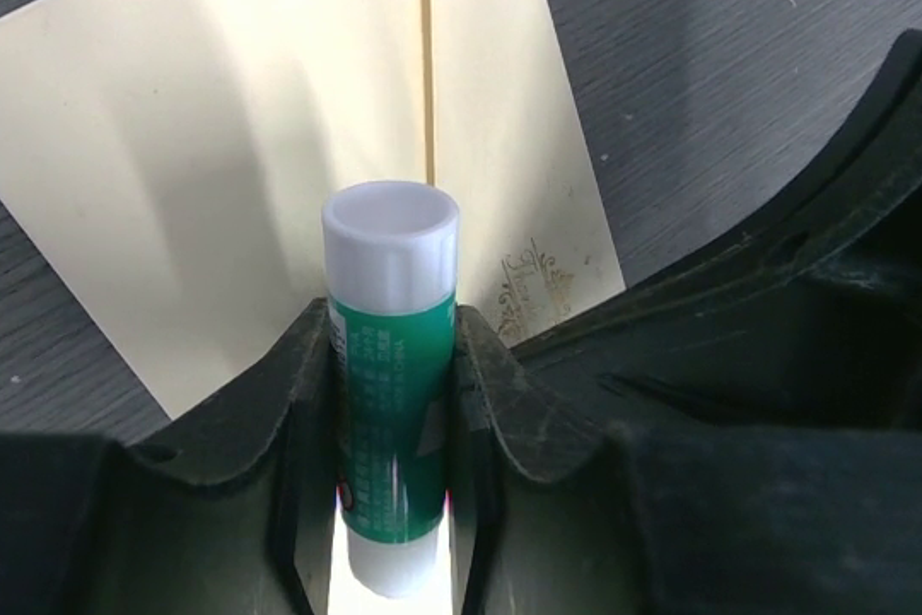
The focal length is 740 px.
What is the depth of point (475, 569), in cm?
8.6
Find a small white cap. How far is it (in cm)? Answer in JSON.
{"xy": [388, 219], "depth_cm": 10.2}
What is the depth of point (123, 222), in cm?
12.5
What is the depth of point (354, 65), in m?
0.140
